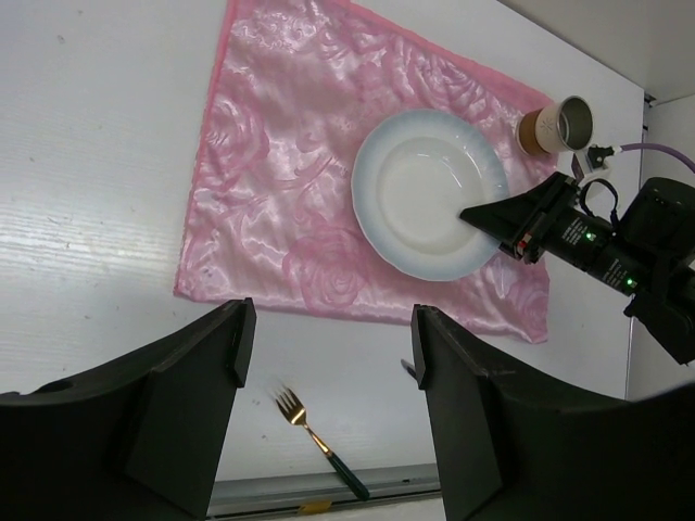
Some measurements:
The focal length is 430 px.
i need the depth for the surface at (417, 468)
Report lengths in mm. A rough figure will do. 568 millimeters
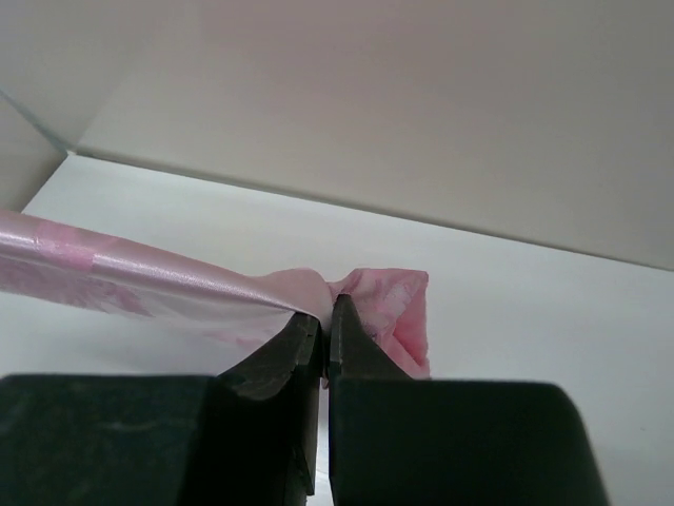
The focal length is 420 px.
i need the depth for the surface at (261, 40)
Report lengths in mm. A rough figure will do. 441 millimeters
